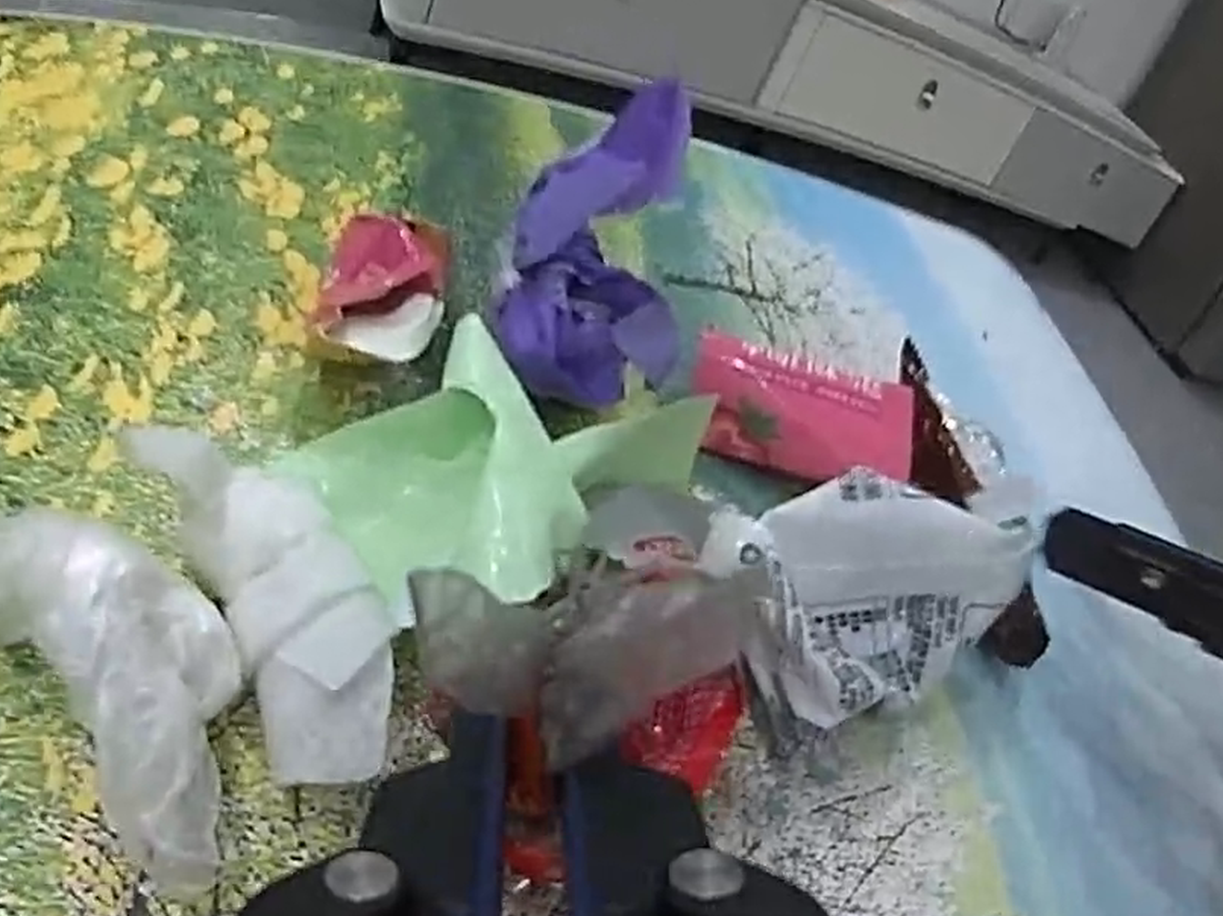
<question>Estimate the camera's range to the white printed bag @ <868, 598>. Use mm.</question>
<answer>About 212 mm.</answer>
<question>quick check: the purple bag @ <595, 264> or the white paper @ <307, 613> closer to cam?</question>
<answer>The white paper.</answer>
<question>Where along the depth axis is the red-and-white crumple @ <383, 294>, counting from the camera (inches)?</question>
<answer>About 9.7 in.</answer>
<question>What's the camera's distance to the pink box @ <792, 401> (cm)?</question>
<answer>About 26.4 cm.</answer>
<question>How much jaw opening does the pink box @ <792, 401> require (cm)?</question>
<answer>About 3.6 cm.</answer>
